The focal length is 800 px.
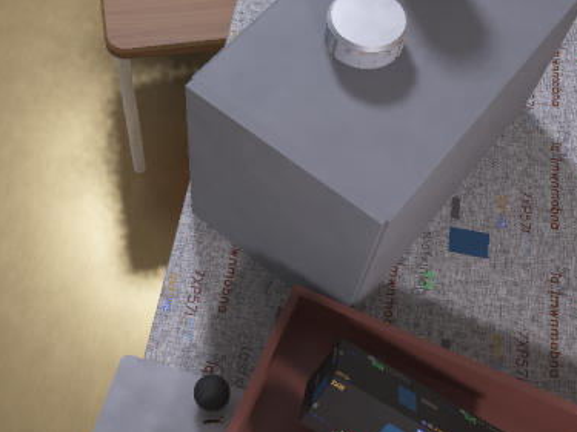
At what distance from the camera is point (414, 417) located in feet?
2.670

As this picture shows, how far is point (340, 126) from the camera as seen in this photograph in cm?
80.4

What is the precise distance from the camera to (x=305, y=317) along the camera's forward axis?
98.2 centimetres

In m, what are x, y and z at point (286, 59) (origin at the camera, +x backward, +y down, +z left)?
(-0.839, -0.165, 0.002)

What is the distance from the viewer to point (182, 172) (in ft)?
6.281

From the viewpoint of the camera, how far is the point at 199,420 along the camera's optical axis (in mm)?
928

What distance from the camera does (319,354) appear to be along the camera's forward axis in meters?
0.976

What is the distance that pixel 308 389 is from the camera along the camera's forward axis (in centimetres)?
86.5

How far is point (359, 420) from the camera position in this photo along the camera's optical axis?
818 mm

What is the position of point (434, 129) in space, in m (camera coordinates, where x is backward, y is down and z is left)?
(-0.811, -0.086, -0.146)

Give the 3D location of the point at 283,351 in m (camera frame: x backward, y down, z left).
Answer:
(-0.974, 0.165, 0.006)

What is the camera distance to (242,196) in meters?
0.913
